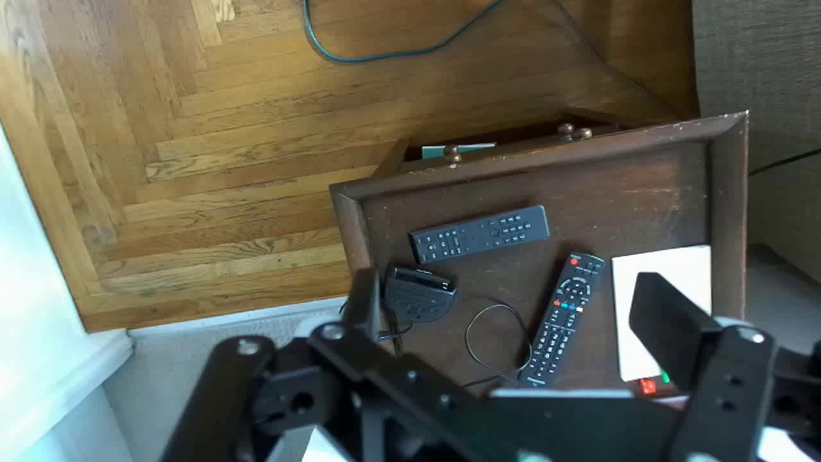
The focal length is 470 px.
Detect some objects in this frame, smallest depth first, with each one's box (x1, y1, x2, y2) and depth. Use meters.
- black remote control: [410, 205, 549, 264]; 0.602 m
- black remote control: [519, 252, 605, 388]; 0.618 m

